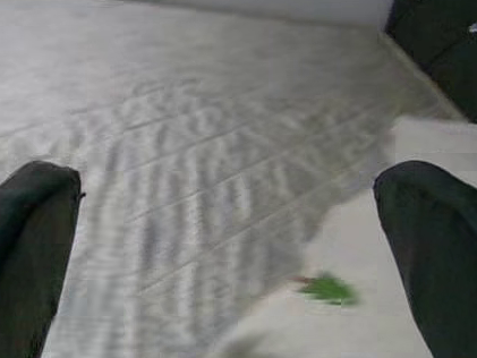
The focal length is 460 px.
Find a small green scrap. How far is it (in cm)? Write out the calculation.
Pixel: (326, 287)
Edge pixels: (299, 279), (357, 297)
Size in the image = sqrt((357 - 299)^2 + (297 - 279)^2) = 61 px
Real size ≈ 4.8 cm
Depth = focal length * real size / size in the image = 460 * 4.8 / 61 = 36.2 cm
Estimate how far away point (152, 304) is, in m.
0.503
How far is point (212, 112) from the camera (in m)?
0.858
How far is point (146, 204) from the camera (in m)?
0.634
